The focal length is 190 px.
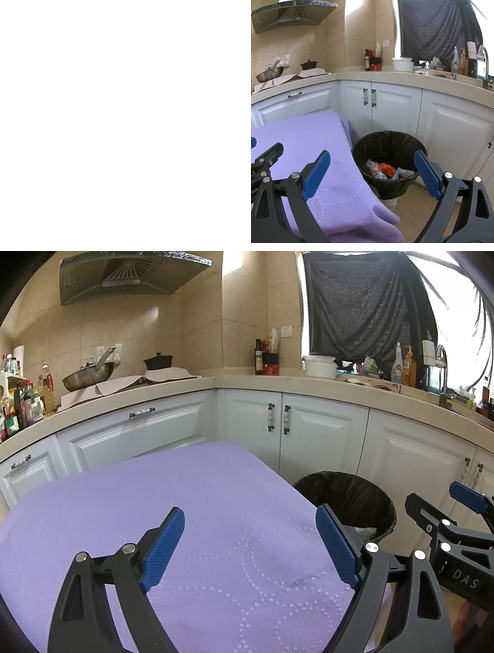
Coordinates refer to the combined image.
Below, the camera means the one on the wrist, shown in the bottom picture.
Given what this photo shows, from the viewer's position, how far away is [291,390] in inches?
25.84

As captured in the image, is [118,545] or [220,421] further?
[220,421]

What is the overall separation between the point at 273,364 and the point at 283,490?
1.10m

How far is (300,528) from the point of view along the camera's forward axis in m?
0.24

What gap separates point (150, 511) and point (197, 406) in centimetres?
72.4

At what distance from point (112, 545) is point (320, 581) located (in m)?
0.27

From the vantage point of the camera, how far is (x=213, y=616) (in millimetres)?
134

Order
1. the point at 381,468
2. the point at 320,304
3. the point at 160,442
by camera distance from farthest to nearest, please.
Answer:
the point at 320,304 → the point at 160,442 → the point at 381,468

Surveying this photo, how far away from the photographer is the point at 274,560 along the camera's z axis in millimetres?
197

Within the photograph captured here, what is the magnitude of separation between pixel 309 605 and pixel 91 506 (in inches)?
15.28

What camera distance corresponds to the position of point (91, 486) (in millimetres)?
317

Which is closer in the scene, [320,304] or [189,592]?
[189,592]

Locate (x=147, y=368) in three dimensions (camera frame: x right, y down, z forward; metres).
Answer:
(-0.588, -0.519, 0.888)

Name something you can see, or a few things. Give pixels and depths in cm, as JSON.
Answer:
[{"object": "bench", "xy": [216, 498], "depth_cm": 30.5}]

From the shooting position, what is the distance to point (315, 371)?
85.8 centimetres

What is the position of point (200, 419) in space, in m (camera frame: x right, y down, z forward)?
(-0.250, -0.204, 0.938)

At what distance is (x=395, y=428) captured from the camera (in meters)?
0.46

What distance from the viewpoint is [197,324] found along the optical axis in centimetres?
101.8
